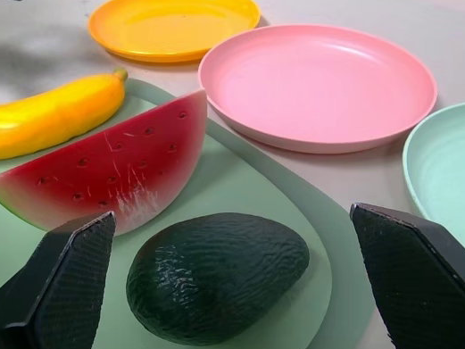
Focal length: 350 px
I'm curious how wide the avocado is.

A grasp on the avocado requires a jaw opening of about 7.2 centimetres.

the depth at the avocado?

The avocado sits 13.6 centimetres from the camera.

